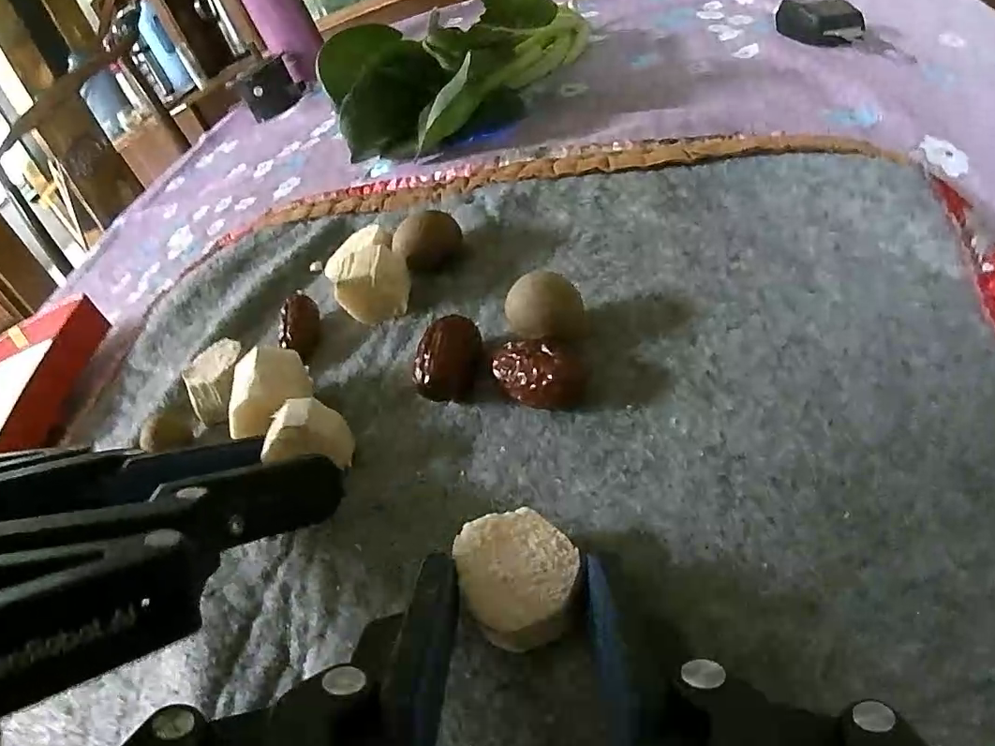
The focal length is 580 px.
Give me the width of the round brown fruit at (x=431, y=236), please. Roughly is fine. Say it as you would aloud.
Twenty-three millimetres
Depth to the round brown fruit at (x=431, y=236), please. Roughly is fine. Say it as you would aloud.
One hundred ninety-six millimetres
